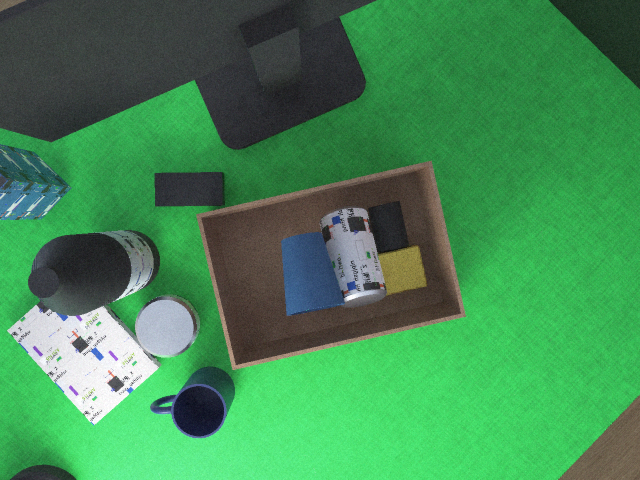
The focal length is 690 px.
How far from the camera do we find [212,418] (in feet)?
3.138

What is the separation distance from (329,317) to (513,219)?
0.297 metres

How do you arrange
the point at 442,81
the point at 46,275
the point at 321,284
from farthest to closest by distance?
the point at 442,81 > the point at 321,284 > the point at 46,275

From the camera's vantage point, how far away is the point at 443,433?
0.987 meters

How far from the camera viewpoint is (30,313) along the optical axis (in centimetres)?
95.4

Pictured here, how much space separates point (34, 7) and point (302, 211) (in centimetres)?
54.3

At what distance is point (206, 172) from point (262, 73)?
0.188 meters

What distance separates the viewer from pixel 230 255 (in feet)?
3.186

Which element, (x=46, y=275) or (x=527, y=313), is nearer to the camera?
(x=46, y=275)

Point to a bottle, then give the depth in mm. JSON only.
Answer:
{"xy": [92, 270], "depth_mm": 716}

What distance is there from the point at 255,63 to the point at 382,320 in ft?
1.271

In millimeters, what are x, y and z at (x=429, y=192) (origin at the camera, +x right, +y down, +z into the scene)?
(142, -61, 888)

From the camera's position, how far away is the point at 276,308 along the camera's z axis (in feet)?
3.198

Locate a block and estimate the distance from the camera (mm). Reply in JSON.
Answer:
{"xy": [189, 189], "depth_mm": 947}

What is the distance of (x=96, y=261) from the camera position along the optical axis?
2.376 ft

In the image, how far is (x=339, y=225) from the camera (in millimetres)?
890

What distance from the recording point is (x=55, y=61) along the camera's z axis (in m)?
0.578

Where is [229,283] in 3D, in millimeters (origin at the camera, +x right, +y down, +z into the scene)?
(-128, 61, 968)

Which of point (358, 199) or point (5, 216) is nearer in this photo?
point (5, 216)
